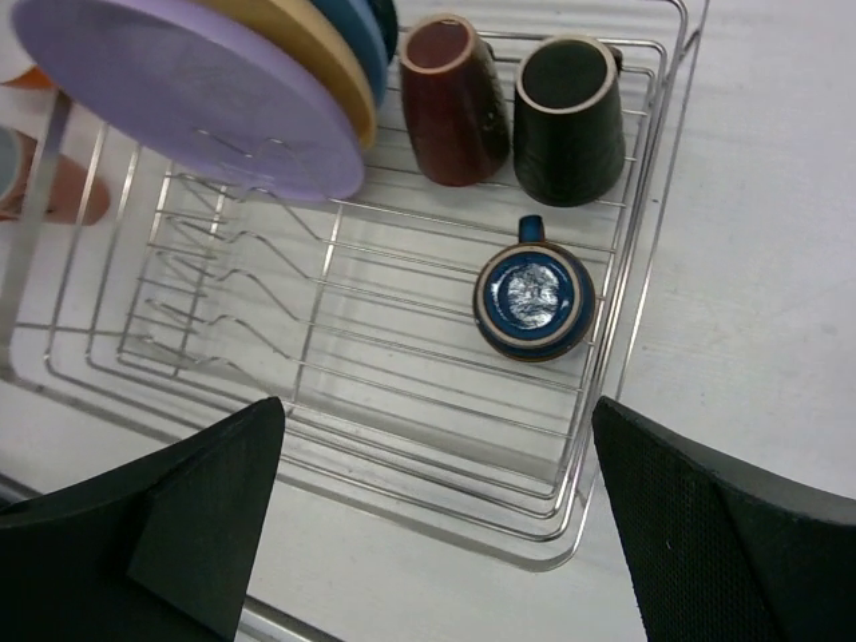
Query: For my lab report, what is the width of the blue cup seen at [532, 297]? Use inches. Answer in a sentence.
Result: From the image, the width of the blue cup seen at [532, 297] is estimated at 2.3 in.
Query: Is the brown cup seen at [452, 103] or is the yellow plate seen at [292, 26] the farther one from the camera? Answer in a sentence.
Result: Looking at the brown cup seen at [452, 103] and the yellow plate seen at [292, 26], the one further back is the brown cup.
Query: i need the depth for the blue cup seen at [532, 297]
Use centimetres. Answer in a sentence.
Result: The depth of the blue cup seen at [532, 297] is 25.7 cm.
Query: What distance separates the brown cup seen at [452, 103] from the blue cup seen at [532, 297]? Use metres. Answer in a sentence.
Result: Going straight from the brown cup seen at [452, 103] to the blue cup seen at [532, 297] covers 0.118 m.
